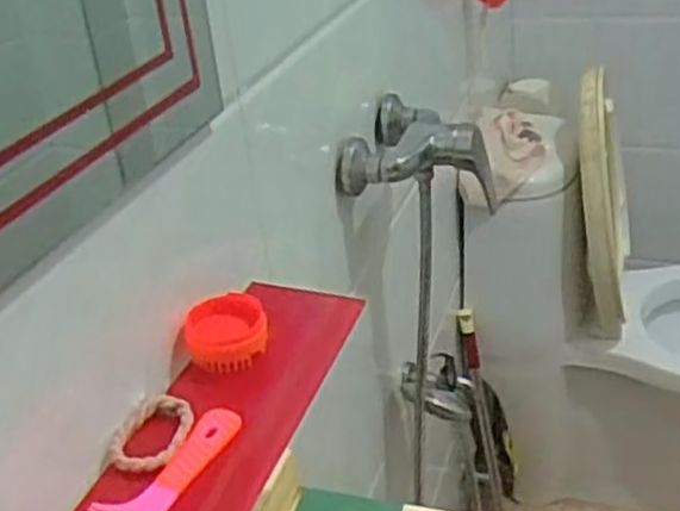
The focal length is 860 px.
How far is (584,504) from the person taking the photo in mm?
1704

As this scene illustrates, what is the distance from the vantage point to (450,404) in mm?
1121

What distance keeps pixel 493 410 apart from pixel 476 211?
0.416 meters

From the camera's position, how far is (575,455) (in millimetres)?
1652

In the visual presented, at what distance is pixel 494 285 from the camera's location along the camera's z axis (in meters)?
1.531

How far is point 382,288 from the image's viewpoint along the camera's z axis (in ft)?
3.904

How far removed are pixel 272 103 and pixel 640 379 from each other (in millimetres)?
899

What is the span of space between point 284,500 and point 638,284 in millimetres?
1131

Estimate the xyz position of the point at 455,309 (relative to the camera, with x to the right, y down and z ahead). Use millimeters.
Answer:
(208, 96, 1538)

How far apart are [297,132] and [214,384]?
1.528 feet

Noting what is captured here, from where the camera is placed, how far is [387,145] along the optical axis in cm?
105.6

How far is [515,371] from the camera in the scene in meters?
1.573

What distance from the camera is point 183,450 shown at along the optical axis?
537 millimetres

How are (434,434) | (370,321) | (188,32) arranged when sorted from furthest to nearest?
(434,434), (370,321), (188,32)

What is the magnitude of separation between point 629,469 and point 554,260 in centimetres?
45.9

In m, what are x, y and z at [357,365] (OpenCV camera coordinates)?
(0.025, 0.152, 1.188)

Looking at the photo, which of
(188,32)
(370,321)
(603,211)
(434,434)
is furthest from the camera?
(434,434)

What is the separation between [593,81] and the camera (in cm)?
138.3

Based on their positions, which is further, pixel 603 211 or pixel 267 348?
pixel 603 211

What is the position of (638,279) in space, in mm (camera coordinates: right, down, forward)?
(594, 47, 1692)

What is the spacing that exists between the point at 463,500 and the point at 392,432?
549mm

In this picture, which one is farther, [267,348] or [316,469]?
[316,469]

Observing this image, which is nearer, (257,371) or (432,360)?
(257,371)
